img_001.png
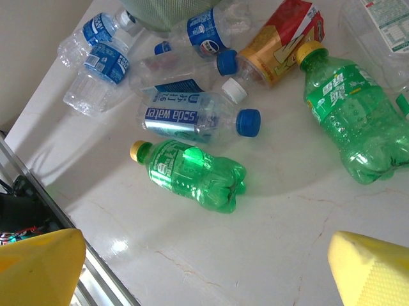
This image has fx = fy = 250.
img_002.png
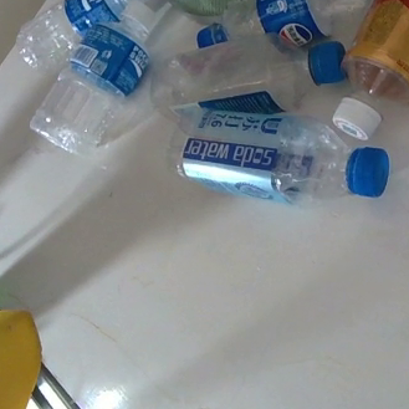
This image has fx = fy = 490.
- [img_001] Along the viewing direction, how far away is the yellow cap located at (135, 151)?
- ~33.3 cm
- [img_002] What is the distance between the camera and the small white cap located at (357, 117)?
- ~32.9 cm
